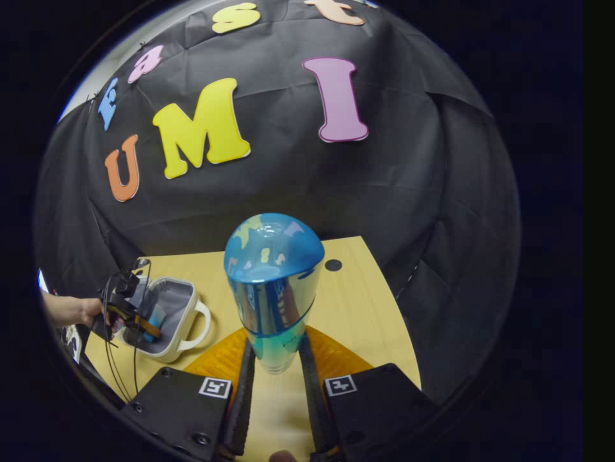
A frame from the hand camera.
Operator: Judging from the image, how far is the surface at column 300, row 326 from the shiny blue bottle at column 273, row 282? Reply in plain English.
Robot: 0.043m
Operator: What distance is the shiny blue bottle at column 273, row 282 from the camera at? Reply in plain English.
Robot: Maybe 0.064m.
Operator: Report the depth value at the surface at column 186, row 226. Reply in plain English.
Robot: 0.764m.
